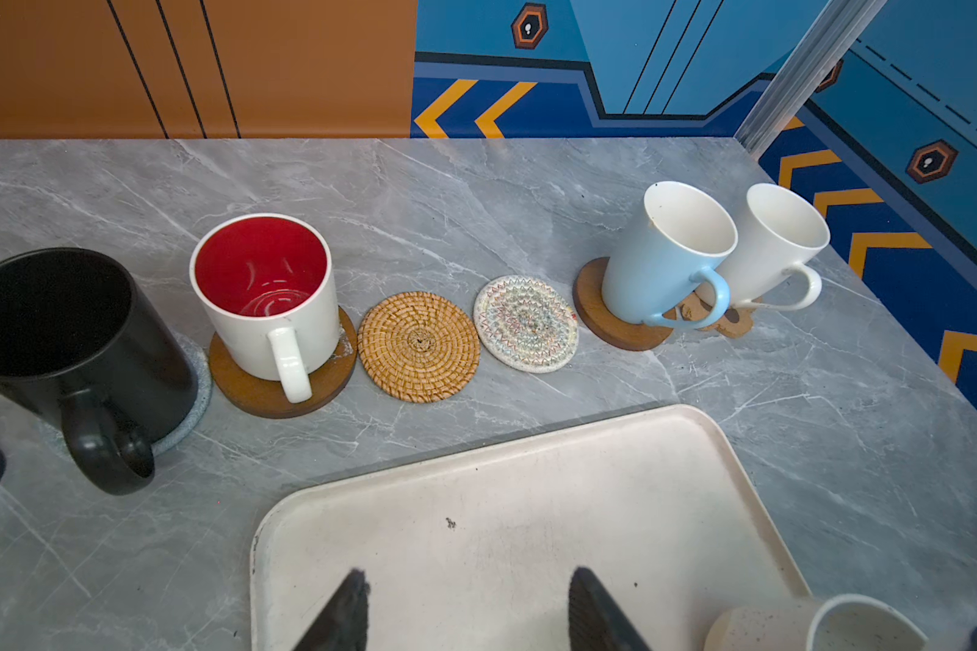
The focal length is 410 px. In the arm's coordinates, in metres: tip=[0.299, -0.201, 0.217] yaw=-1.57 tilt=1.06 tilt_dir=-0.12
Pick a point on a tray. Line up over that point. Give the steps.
Tray: pixel (470, 532)
Where the gripper would land: (401, 629)
Error right in the picture ≈ 0.045 m
Error up in the picture ≈ 0.055 m
Picture right, in the arm's axes = (cos(yaw), sin(yaw)) = (cos(-1.57), sin(-1.57)) = (0.001, -1.000)
Picture up, in the arm's axes = (-sin(yaw), cos(yaw)) = (1.000, 0.001)
Move = error right * picture right + error up * picture up = 0.045 * (0.001, -1.000) + 0.055 * (1.000, 0.001) = (0.055, -0.045) m
New position = tip + move = (0.299, -0.201) + (0.055, -0.045) = (0.354, -0.246) m
Length of the move = sqrt(0.055^2 + (-0.045)^2) = 0.071 m
Lined up before moving (within 0.02 m)? 0.071 >= 0.02, so no
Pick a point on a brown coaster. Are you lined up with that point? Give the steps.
Brown coaster: pixel (255, 395)
Where the gripper would land: (401, 629)
Error right in the picture ≈ -0.120 m
Error up in the picture ≈ 0.139 m
Picture right, in the arm's axes = (cos(yaw), sin(yaw)) = (cos(-1.57), sin(-1.57)) = (0.001, -1.000)
Picture up, in the arm's axes = (-sin(yaw), cos(yaw)) = (1.000, 0.001)
Move = error right * picture right + error up * picture up = -0.120 * (0.001, -1.000) + 0.139 * (1.000, 0.001) = (0.139, 0.120) m
New position = tip + move = (0.299, -0.201) + (0.139, 0.120) = (0.438, -0.081) m
Length of the move = sqrt(0.139^2 + 0.120^2) = 0.184 m
Lined up (within 0.02 m)? 0.184 >= 0.02, so no
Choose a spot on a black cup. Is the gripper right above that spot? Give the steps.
Black cup: pixel (52, 326)
Where the gripper would land: (401, 629)
Error right in the picture ≈ -0.231 m
Error up in the picture ≈ 0.148 m
Picture right, in the arm's axes = (cos(yaw), sin(yaw)) = (cos(-1.57), sin(-1.57)) = (0.001, -1.000)
Picture up, in the arm's axes = (-sin(yaw), cos(yaw)) = (1.000, 0.001)
Move = error right * picture right + error up * picture up = -0.231 * (0.001, -1.000) + 0.148 * (1.000, 0.001) = (0.148, 0.231) m
New position = tip + move = (0.299, -0.201) + (0.148, 0.231) = (0.447, 0.030) m
Length of the move = sqrt(0.148^2 + 0.231^2) = 0.274 m
Lined up (within 0.02 m)? 0.274 >= 0.02, so no
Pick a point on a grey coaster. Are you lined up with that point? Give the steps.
Grey coaster: pixel (198, 359)
Where the gripper would land: (401, 629)
Error right in the picture ≈ -0.169 m
Error up in the picture ≈ 0.166 m
Picture right, in the arm's axes = (cos(yaw), sin(yaw)) = (cos(-1.57), sin(-1.57)) = (0.001, -1.000)
Picture up, in the arm's axes = (-sin(yaw), cos(yaw)) = (1.000, 0.001)
Move = error right * picture right + error up * picture up = -0.169 * (0.001, -1.000) + 0.166 * (1.000, 0.001) = (0.166, 0.169) m
New position = tip + move = (0.299, -0.201) + (0.166, 0.169) = (0.465, -0.032) m
Length of the move = sqrt(0.166^2 + 0.169^2) = 0.237 m
Lined up (within 0.02 m)? 0.237 >= 0.02, so no
